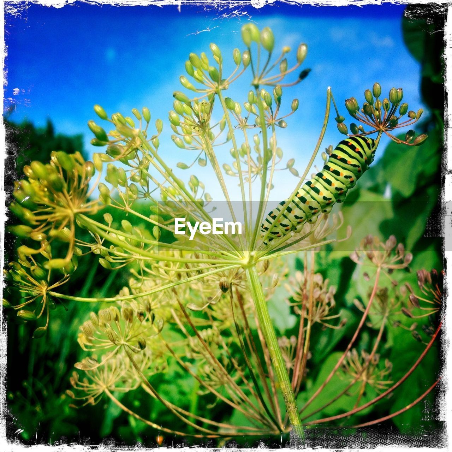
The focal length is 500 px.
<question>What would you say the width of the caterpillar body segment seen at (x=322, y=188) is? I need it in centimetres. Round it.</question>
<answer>1 cm</answer>
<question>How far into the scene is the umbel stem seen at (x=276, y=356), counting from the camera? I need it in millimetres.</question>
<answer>141 mm</answer>
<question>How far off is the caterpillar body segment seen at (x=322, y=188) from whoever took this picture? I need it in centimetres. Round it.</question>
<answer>14 cm</answer>
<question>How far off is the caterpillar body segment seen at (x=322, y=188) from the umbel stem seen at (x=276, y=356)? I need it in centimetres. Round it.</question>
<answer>5 cm</answer>
